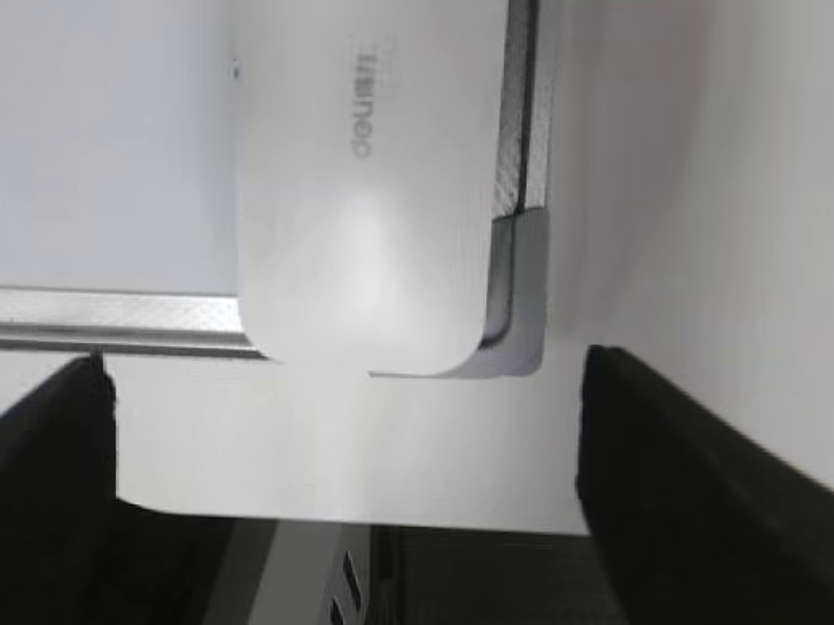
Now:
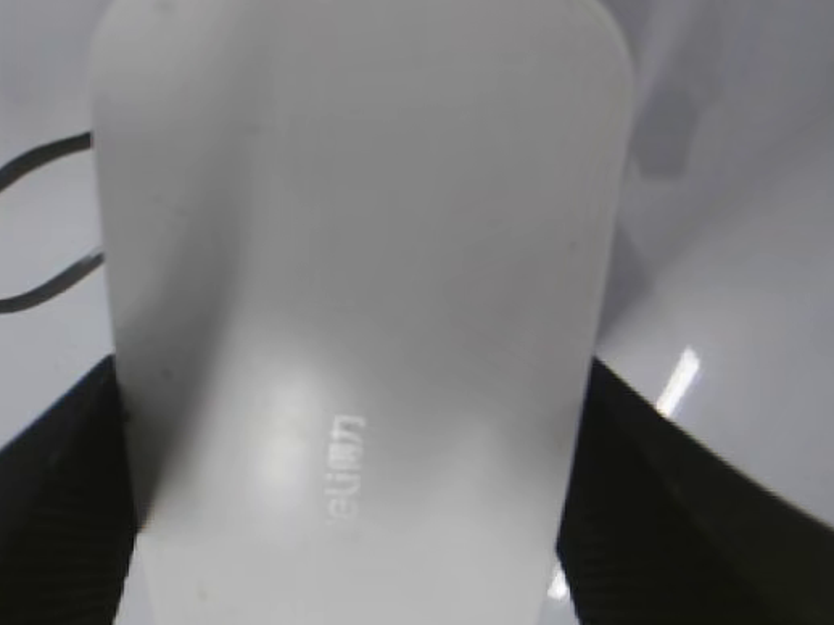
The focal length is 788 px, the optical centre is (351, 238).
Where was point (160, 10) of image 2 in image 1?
out of view
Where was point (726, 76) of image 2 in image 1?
out of view
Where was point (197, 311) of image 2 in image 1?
out of view
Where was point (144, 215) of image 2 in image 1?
out of view
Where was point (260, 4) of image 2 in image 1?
out of view
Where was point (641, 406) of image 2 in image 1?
on the gripper
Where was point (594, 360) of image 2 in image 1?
on the gripper
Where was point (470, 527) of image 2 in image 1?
out of view
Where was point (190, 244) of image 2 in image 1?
out of view
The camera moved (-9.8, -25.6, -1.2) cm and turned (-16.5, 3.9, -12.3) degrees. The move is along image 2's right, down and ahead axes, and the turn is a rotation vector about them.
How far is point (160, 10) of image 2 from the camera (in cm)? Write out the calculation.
Same point in image 1: out of view, so can't triangulate
Depth by eye ≈ 8.3 cm
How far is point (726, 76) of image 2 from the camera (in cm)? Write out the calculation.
Same point in image 1: out of view, so can't triangulate
Depth by eye ≈ 12.3 cm
